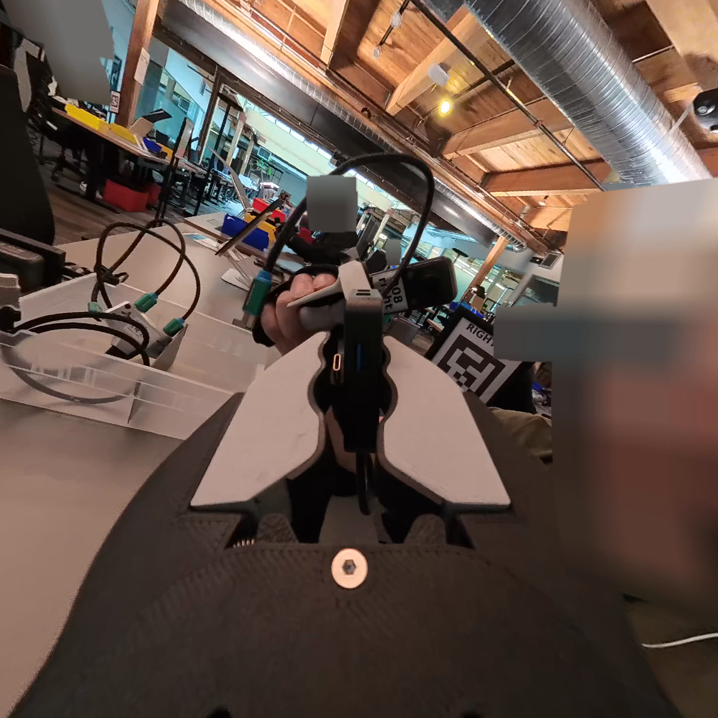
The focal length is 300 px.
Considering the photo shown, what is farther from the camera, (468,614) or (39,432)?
(39,432)

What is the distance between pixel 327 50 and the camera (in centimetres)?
424.7

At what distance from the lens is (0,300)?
0.292 metres

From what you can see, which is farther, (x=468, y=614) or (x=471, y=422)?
(x=471, y=422)

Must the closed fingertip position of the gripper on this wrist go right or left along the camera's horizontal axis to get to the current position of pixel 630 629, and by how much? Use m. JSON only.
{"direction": "right", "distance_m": 0.043}

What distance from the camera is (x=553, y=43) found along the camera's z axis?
192.2 cm

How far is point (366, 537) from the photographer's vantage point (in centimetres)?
42.0

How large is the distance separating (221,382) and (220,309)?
17.43 inches

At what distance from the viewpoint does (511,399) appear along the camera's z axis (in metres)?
1.067

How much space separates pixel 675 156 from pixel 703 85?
520 millimetres

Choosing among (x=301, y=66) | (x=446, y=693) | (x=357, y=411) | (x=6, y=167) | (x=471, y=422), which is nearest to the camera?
(x=446, y=693)

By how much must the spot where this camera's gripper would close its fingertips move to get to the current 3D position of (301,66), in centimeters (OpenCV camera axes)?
(-88.2, -445.8, 445.8)

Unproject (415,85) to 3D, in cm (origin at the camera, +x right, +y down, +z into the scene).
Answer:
(73.7, -357.7, 394.4)

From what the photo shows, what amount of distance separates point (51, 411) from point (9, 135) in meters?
0.940

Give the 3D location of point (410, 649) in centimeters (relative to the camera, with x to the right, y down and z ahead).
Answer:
(0.7, 4.0, 4.1)

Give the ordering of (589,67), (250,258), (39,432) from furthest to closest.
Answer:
(589,67) → (250,258) → (39,432)

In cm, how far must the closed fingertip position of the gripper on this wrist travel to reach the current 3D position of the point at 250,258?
177.8

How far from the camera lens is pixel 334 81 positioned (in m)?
4.714

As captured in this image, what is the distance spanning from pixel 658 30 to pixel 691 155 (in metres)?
0.946

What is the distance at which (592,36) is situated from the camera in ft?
6.188

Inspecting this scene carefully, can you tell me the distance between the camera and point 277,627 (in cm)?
4.3

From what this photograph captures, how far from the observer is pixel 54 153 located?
3648 mm

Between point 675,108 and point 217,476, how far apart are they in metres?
4.103

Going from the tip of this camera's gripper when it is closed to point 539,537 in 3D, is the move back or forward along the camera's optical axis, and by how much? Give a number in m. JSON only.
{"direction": "back", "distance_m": 0.086}

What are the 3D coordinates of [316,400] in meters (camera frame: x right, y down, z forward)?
(-0.013, 0.013, 0.096)

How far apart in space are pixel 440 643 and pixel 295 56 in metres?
6.505

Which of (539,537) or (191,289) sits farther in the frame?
(191,289)
